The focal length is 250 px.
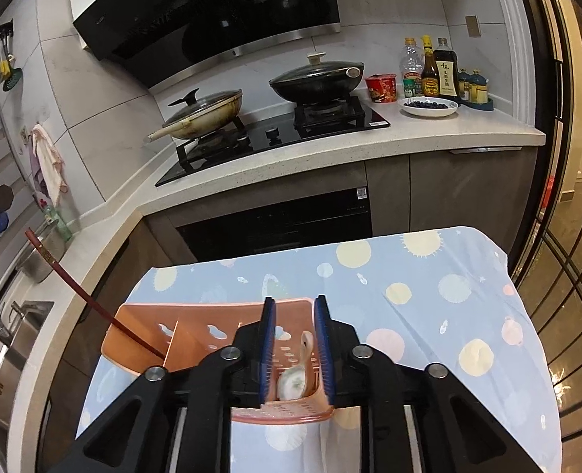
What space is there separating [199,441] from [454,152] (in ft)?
2.292

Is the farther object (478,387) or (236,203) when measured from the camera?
(236,203)

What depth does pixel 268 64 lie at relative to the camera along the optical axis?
2.901ft

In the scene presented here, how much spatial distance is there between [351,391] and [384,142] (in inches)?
22.48

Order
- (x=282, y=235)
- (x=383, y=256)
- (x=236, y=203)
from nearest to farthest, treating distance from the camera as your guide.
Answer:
(x=383, y=256)
(x=236, y=203)
(x=282, y=235)

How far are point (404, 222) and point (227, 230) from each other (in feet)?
1.740

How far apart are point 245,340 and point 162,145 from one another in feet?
3.990

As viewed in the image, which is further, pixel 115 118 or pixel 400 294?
pixel 115 118

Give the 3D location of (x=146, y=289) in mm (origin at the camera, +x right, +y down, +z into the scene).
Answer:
(-287, 103, 426)

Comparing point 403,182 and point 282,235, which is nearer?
point 403,182

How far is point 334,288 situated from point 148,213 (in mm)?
630

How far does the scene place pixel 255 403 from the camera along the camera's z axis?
0.064m

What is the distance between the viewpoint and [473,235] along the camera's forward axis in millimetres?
326

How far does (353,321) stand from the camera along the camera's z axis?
0.284 metres

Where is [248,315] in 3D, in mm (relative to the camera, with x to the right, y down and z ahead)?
(-31, 57, 175)

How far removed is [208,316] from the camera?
0.606 ft

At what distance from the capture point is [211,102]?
718 mm

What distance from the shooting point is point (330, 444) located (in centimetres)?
17.9

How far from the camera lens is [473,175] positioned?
1.826 ft

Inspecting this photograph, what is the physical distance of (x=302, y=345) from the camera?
0.192 m

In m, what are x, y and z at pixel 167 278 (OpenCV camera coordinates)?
(-0.233, 0.078, 0.423)

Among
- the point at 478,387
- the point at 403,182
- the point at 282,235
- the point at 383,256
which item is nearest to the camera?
the point at 478,387

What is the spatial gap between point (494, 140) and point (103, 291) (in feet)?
3.623
